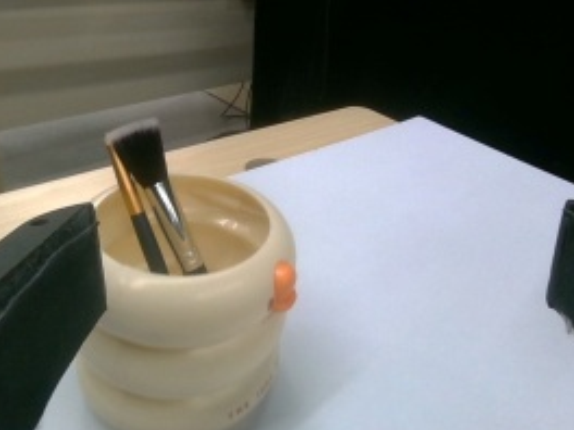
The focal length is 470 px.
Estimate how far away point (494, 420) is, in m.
0.251
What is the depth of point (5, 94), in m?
1.290
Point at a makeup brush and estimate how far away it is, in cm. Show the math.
Pixel: (138, 148)
Opposite edges: (134, 125), (176, 257)
Size in pixels = √((176 - 134)² + (257 - 125)²) = 139 px
True size ≈ 6.5 cm
Distance = focal length × true size / size in pixels = 470 × 6.5 / 139 = 22.0 cm
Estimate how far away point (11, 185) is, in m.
1.471
